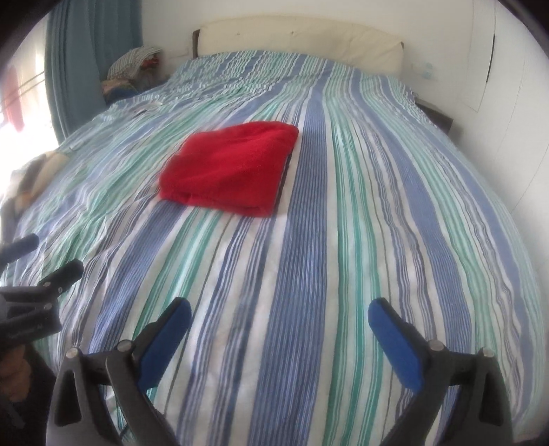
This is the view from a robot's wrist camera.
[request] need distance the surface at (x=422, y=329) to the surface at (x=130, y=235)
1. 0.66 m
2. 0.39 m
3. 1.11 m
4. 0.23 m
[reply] 2. 0.39 m
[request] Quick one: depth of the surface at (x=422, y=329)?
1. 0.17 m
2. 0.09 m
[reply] 1. 0.17 m
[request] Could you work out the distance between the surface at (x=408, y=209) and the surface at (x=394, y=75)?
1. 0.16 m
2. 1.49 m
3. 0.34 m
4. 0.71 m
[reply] 2. 1.49 m
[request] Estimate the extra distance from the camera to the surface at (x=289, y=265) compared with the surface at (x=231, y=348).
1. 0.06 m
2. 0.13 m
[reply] 1. 0.06 m
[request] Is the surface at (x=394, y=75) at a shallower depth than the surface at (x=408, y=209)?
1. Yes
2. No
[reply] 2. No
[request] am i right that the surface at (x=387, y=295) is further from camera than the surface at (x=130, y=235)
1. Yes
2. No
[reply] 2. No
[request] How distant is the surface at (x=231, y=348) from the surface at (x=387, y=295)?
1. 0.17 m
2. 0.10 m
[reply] 1. 0.17 m
